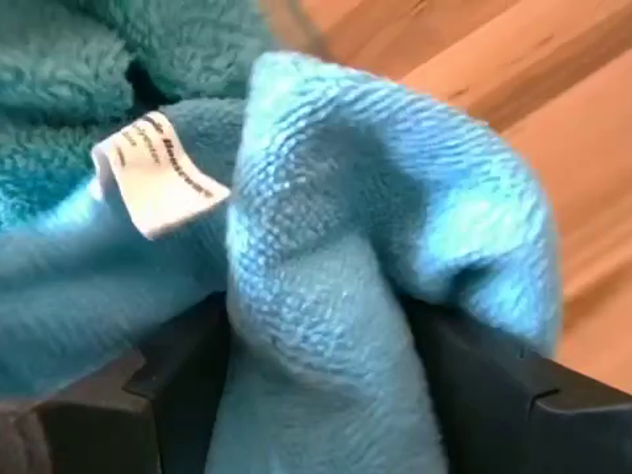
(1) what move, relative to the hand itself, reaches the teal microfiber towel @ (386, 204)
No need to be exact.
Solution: right 1 centimeter, up 3 centimeters, back 1 centimeter
